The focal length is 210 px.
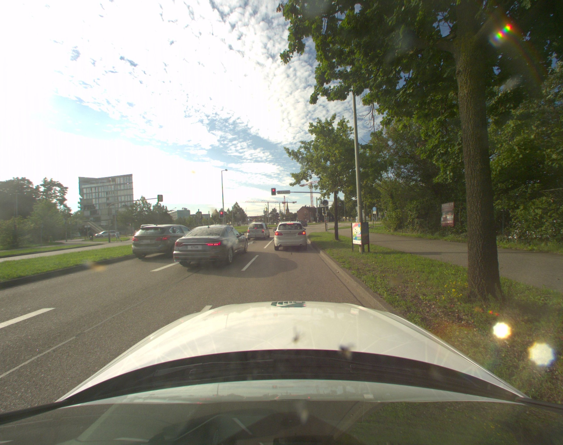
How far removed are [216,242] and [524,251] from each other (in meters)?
9.72

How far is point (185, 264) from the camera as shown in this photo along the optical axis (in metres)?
6.96

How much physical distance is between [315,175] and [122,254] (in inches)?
392

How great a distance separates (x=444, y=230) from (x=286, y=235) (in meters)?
8.17

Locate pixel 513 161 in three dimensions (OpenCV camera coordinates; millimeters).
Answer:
(7035, -1824, 6487)

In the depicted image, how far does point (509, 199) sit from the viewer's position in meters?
7.56

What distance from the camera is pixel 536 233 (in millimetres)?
6657

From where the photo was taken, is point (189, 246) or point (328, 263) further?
point (328, 263)

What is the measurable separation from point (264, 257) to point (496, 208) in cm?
941

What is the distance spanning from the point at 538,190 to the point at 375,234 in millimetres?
9505

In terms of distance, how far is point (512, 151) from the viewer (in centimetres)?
663

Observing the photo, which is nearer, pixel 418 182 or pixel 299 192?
pixel 418 182

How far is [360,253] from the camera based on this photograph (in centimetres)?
831

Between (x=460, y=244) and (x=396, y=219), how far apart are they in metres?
6.42

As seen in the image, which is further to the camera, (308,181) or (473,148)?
(308,181)

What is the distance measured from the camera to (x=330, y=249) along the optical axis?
972 centimetres

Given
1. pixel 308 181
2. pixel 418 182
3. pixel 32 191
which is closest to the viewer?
pixel 418 182

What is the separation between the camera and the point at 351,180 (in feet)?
39.2

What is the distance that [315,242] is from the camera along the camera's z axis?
1336cm

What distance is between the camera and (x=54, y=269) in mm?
6896

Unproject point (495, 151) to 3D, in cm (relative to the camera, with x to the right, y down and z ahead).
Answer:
(691, -226, 693)

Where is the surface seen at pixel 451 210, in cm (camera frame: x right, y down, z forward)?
(826, -51, 1050)

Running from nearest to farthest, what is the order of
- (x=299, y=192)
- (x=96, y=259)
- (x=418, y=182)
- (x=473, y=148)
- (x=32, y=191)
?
(x=473, y=148)
(x=96, y=259)
(x=418, y=182)
(x=299, y=192)
(x=32, y=191)
